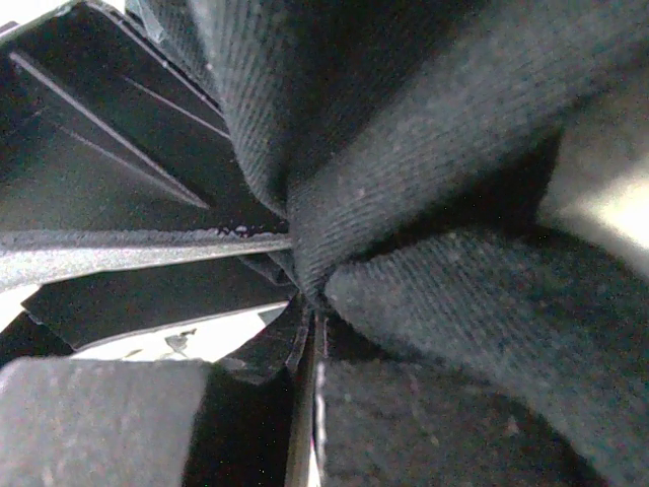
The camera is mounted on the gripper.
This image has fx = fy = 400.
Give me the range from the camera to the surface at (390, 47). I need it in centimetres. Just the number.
6.4
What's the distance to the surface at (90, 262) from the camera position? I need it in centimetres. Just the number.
8.3
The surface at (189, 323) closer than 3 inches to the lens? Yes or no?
no
